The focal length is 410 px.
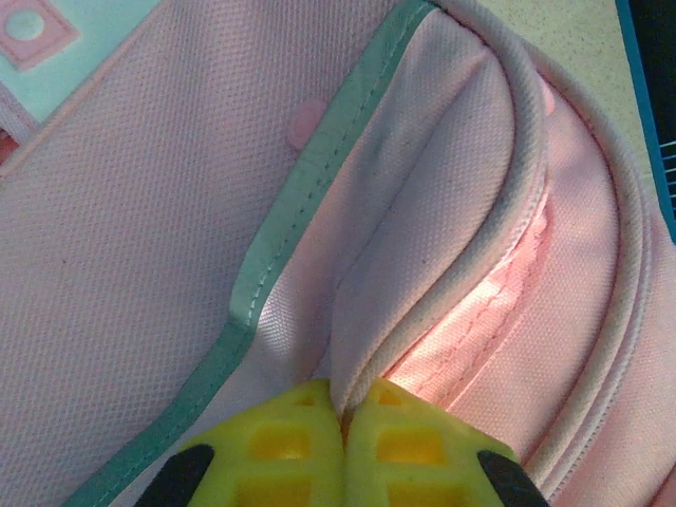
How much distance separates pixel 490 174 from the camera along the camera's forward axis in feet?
0.273

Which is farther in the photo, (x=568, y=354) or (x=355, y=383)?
(x=568, y=354)

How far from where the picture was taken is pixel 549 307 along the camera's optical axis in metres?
0.105

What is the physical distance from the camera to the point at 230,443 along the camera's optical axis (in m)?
0.065

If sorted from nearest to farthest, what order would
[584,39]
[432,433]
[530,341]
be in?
[432,433] → [530,341] → [584,39]

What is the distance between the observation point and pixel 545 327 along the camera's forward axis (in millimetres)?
105

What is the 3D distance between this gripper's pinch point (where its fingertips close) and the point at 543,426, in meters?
0.054

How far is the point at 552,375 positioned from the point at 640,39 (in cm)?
68.0

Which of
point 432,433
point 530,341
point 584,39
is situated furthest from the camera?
point 584,39

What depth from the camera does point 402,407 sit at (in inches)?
2.99

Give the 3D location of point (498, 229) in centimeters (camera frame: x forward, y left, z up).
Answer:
(8.0, -3.1, 0.5)

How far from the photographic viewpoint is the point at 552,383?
10.5cm

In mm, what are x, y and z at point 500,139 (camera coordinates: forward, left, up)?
(85, -34, 24)

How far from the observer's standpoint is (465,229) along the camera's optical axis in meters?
0.081

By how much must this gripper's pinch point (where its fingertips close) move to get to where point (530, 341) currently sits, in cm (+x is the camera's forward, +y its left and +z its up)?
(1.2, -4.8, 1.1)

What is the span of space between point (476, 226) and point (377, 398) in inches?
1.54

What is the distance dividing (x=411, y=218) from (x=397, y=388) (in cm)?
3.5

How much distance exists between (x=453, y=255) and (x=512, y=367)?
43 millimetres

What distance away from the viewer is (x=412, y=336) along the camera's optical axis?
8.0cm

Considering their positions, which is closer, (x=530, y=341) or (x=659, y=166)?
(x=530, y=341)

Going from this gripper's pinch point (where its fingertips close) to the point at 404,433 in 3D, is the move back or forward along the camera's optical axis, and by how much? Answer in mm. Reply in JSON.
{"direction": "back", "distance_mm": 23}

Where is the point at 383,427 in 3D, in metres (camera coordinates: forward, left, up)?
(0.070, -0.008, -0.030)

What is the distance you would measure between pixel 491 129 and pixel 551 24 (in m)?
0.491

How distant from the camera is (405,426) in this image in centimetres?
7.1

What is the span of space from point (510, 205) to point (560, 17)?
52.3 centimetres

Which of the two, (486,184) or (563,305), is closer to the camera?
(486,184)
